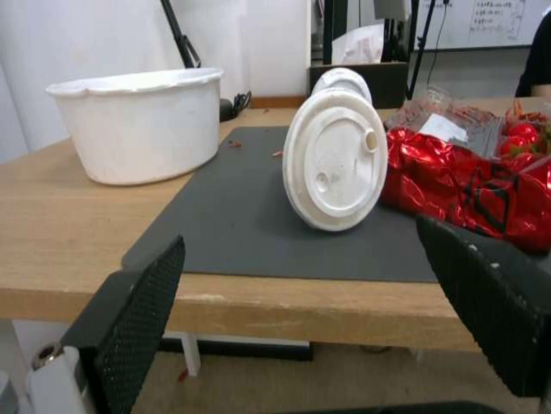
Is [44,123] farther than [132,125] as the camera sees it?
Yes

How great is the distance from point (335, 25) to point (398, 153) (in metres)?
0.703

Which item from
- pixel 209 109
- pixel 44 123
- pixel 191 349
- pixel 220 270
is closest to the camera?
pixel 220 270

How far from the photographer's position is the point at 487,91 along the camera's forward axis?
2.582 meters

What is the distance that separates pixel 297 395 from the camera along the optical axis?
100.4 centimetres

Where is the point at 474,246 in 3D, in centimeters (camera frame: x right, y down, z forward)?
(6.1, 0.8, 8.5)

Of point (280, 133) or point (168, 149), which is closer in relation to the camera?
point (168, 149)

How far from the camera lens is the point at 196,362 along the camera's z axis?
1.107 metres

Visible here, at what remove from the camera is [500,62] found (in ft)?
8.184

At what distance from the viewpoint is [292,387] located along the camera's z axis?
1.029 meters

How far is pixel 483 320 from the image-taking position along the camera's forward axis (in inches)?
3.19

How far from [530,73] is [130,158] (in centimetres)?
214.7

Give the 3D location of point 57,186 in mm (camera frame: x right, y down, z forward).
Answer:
(-297, -25, 379)

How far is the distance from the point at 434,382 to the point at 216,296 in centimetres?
111.6

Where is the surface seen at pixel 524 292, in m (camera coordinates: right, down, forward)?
(0.062, 0.015, 0.069)

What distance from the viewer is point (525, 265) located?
0.077 meters

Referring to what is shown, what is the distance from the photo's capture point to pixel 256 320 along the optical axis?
0.616 ft

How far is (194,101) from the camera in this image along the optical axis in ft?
1.149

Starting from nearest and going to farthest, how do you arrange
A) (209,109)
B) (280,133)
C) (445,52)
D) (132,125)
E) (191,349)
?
(132,125)
(209,109)
(280,133)
(191,349)
(445,52)

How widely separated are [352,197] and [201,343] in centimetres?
110.2

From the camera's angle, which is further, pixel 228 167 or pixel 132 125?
pixel 228 167

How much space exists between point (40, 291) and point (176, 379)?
0.993 meters

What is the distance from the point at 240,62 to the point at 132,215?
0.565 meters
